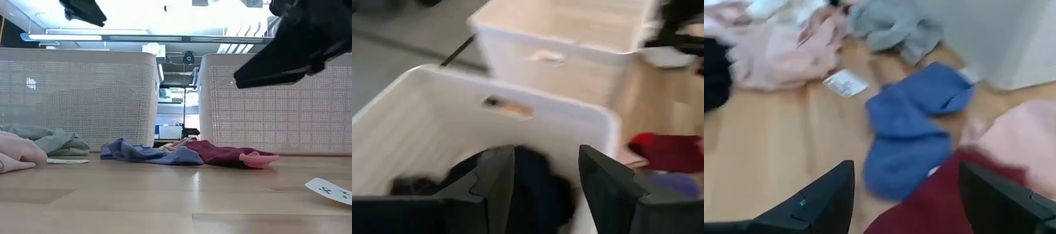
Distance between end-effector fingertips and the maroon sock at 942,214 in centimeters? Answer: 10.6 cm
